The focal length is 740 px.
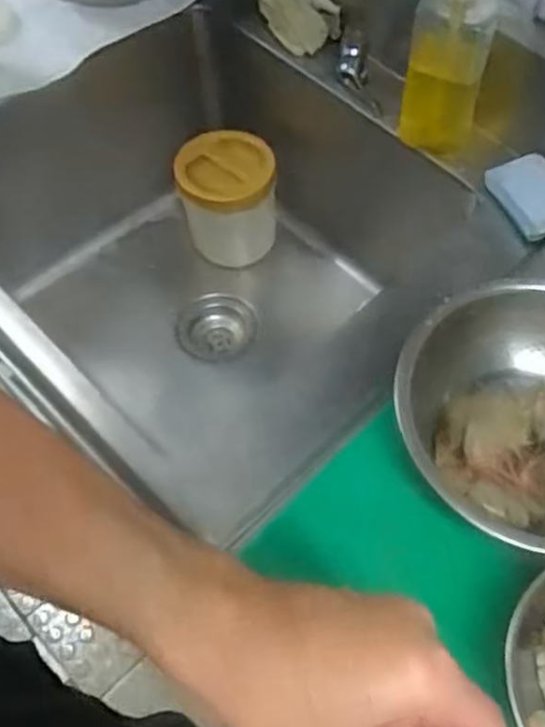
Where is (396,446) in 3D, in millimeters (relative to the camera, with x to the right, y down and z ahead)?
(104, 69, 610)

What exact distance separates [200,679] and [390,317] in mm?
500

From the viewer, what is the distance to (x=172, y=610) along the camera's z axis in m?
0.295

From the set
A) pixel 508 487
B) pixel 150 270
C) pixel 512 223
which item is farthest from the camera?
pixel 150 270

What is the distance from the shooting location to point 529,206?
2.536 feet

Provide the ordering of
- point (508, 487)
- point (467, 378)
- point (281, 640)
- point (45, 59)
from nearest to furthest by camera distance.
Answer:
1. point (281, 640)
2. point (508, 487)
3. point (467, 378)
4. point (45, 59)

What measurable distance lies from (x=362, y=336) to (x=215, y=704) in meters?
0.484

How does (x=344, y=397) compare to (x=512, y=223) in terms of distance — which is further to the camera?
(x=512, y=223)

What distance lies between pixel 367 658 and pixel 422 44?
26.60 inches

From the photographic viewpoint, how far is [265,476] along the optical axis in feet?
2.216

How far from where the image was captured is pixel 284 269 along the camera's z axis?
4.016 ft

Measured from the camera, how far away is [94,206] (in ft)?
4.028

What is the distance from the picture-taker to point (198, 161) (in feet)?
3.499

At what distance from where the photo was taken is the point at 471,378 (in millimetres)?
646

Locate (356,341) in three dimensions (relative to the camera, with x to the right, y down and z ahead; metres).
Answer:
(0.086, -0.022, 0.736)

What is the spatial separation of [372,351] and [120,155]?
0.711 metres

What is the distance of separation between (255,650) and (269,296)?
0.947 m

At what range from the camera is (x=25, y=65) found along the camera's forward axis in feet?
3.094

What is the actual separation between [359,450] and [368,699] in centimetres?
34.0

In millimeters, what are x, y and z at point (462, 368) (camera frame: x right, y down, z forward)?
(169, 4, 641)

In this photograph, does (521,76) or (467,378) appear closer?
(467,378)

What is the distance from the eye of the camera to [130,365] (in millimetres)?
1049
